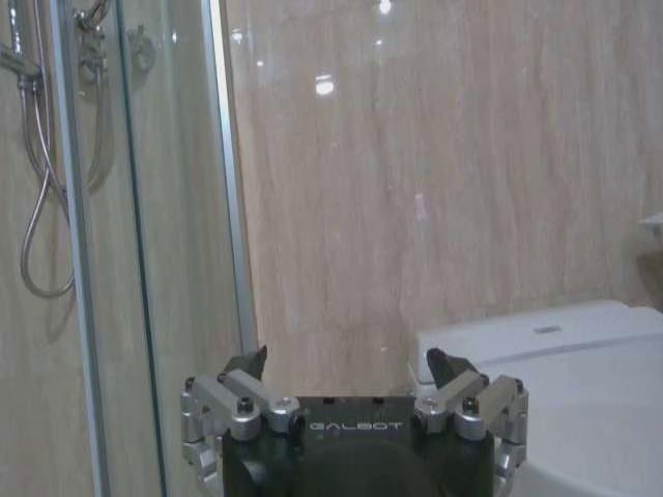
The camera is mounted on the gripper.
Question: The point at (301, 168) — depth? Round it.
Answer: about 85cm

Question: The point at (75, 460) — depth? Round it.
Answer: about 84cm

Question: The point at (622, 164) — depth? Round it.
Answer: about 79cm

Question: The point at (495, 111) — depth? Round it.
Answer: about 80cm

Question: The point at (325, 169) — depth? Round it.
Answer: about 84cm

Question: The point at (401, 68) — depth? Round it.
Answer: about 83cm

